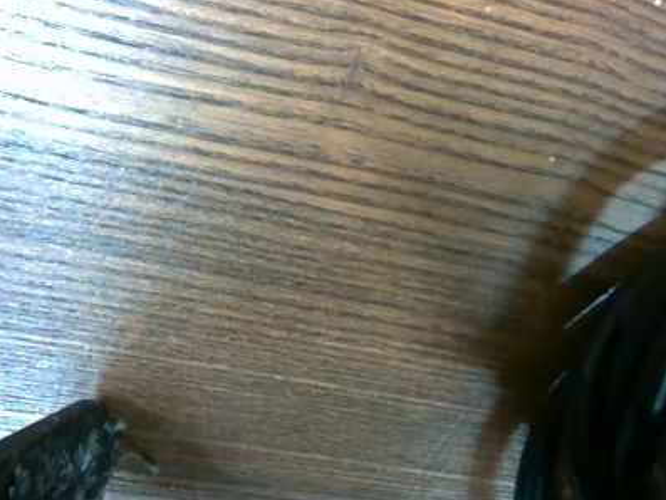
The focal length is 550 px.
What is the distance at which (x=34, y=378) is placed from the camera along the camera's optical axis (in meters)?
0.099

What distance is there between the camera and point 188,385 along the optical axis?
10.1 cm

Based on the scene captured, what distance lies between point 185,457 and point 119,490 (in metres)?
0.014

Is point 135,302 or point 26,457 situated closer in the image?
point 26,457

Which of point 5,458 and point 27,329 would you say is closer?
point 5,458

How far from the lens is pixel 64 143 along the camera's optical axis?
91mm

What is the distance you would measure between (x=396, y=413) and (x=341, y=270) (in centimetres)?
3.0

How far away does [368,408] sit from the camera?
0.103 metres

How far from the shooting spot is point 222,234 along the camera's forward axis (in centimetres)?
9.5

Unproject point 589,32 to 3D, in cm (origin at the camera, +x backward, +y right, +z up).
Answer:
(-9.1, 4.5, 3.8)

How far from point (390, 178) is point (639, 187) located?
4.7 centimetres

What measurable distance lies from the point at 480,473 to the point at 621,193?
6.1cm

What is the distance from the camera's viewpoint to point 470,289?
99 mm

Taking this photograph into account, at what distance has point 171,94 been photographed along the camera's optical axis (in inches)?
3.56

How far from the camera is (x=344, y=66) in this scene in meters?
0.091

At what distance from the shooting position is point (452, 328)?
0.101m

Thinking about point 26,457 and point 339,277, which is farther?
point 339,277

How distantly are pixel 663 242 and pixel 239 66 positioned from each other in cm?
8.4

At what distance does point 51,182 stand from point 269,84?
0.039 m

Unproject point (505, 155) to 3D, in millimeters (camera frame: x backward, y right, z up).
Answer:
(-95, 31, 17)

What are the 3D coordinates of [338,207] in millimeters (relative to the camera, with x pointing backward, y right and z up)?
(-95, 1, 7)
